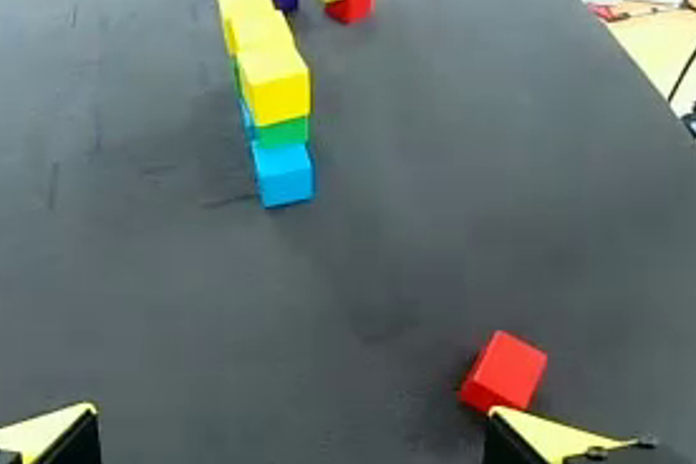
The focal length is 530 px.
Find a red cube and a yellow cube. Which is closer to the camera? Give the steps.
Red cube: pixel (508, 371), depth ≈ 22.9 cm
Yellow cube: pixel (273, 71), depth ≈ 25.9 cm
Depths: 22.9 < 25.9
Closer to the camera: red cube
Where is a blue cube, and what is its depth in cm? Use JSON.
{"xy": [283, 170], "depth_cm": 30.1}
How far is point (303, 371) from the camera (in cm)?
26.5
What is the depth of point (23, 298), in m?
0.292
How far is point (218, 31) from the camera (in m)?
0.428
